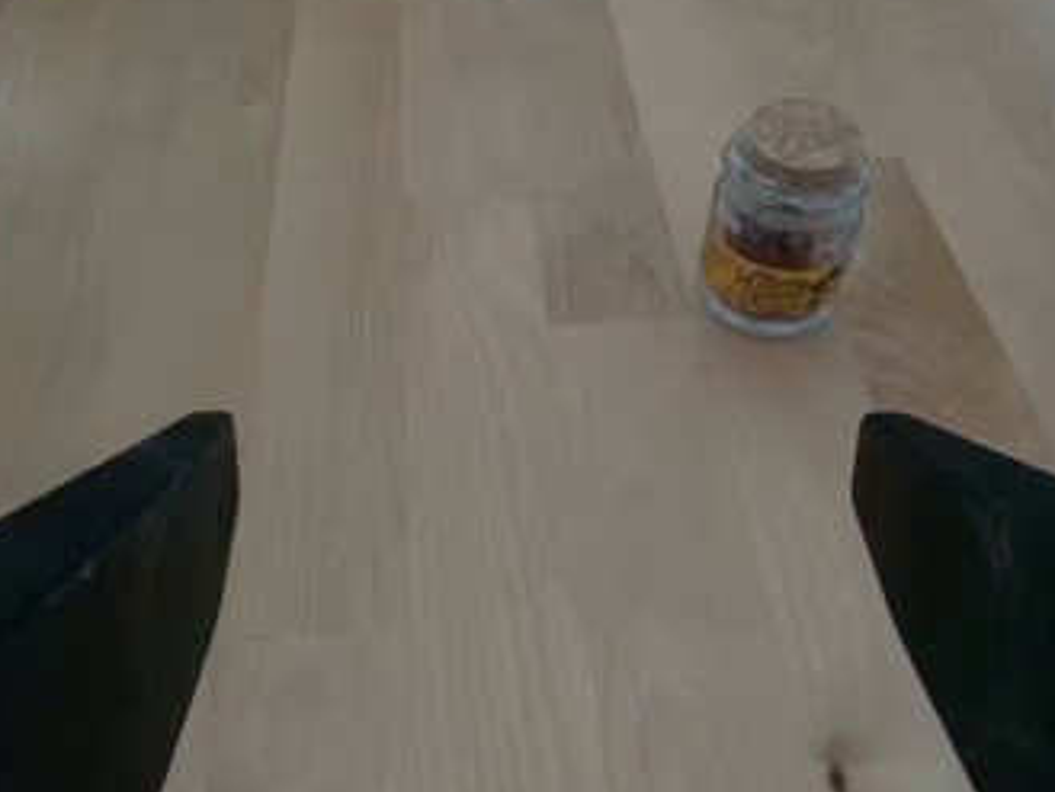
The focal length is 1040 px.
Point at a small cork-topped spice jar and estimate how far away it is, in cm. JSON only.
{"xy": [793, 161], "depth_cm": 26.4}
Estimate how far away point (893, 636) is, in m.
0.232
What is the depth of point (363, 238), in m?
0.330
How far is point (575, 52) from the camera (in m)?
0.398
